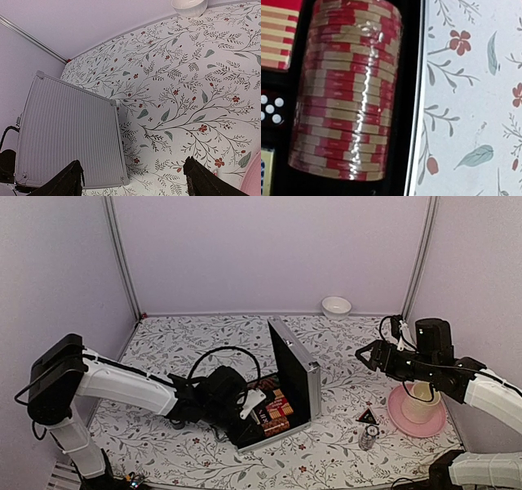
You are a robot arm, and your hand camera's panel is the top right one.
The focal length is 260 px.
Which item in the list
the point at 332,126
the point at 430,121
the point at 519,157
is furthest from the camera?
the point at 519,157

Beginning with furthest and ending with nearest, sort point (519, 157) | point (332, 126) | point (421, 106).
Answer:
point (519, 157) > point (421, 106) > point (332, 126)

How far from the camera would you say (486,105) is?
162 mm

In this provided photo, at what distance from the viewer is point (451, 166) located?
0.149m

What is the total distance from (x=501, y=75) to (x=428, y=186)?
0.292ft

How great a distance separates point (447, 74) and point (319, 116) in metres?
0.091

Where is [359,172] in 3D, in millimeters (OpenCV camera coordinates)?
(-11, 26, 87)

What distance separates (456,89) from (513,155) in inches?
2.67

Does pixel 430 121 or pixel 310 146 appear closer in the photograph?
pixel 310 146

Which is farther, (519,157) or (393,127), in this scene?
(519,157)

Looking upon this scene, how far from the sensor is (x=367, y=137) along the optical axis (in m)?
0.088

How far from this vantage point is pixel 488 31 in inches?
6.66

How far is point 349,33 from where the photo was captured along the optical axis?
8.9 centimetres

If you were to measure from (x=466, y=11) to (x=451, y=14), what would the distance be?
0.014m

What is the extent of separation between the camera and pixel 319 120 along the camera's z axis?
0.281 feet

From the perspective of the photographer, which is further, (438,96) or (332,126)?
(438,96)

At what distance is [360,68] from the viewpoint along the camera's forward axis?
0.088m

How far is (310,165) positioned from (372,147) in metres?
0.023

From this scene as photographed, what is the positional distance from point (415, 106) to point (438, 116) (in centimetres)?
4.5

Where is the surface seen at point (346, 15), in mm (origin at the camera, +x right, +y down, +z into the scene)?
(-16, -30, 90)

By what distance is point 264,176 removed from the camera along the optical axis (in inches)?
3.49

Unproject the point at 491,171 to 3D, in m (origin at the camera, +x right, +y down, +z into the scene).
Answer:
(0.067, 0.049, 0.160)

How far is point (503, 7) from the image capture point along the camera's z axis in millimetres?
178
